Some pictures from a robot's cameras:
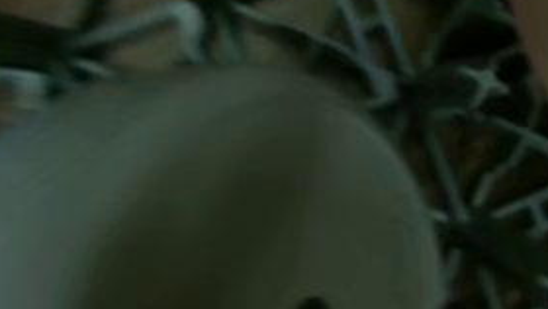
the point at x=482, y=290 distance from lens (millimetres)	224
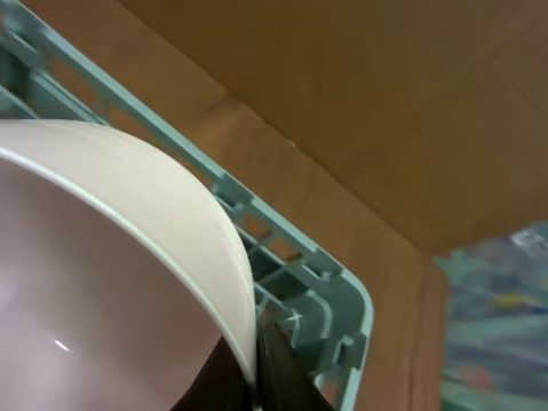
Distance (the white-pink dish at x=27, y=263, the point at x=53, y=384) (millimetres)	44
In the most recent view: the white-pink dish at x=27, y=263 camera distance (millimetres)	131
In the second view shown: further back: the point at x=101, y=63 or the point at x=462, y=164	point at x=462, y=164
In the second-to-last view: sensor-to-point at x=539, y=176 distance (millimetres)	219
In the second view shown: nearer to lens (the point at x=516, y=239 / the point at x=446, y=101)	point at x=446, y=101
